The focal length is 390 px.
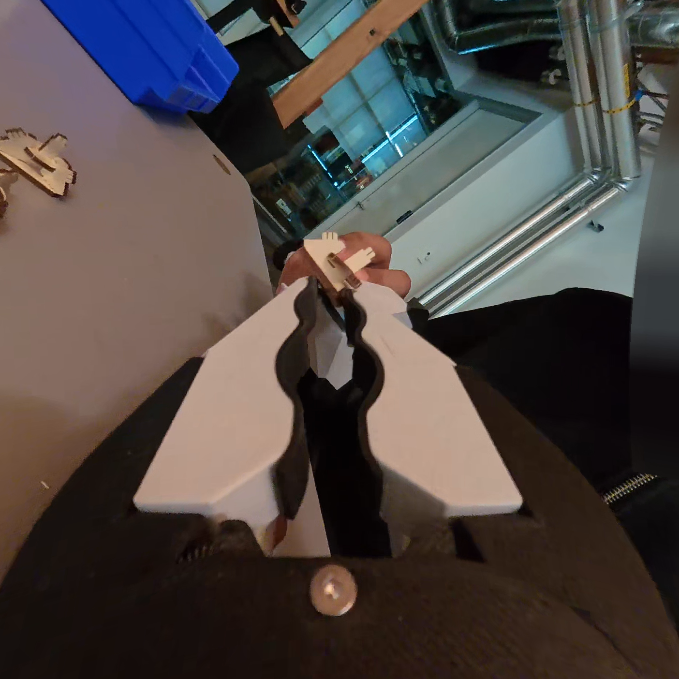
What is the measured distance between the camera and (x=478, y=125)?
359.1cm

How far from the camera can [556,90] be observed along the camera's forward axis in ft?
9.86

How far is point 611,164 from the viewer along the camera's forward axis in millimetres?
2723

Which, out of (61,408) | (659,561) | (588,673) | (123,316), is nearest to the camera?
(588,673)

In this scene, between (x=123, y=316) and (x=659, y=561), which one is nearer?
(x=123, y=316)

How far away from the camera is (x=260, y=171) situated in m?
4.43

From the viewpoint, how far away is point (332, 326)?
0.557ft

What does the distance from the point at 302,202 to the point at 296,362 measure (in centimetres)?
511.8

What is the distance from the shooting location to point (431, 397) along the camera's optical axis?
0.09m

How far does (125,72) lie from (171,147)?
0.235 ft

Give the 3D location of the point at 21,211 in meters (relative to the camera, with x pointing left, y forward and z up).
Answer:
(0.137, 0.165, 0.056)

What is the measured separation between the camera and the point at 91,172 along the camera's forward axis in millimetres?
233

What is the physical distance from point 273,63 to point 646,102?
8.521 ft

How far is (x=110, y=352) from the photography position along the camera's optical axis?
0.16 meters

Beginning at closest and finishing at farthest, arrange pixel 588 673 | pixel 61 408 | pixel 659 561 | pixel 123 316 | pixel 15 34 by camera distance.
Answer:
pixel 588 673, pixel 61 408, pixel 123 316, pixel 659 561, pixel 15 34

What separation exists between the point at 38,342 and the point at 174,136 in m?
0.39

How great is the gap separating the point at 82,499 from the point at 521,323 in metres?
0.38

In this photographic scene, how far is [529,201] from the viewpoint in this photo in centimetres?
313.5

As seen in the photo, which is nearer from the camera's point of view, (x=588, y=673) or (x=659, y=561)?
(x=588, y=673)

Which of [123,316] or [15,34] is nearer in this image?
[123,316]

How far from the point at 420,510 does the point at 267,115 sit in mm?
2751

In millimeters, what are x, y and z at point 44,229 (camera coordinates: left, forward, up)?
(130, 170, 49)

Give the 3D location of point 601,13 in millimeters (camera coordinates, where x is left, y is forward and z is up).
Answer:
(-1396, 2003, 1743)
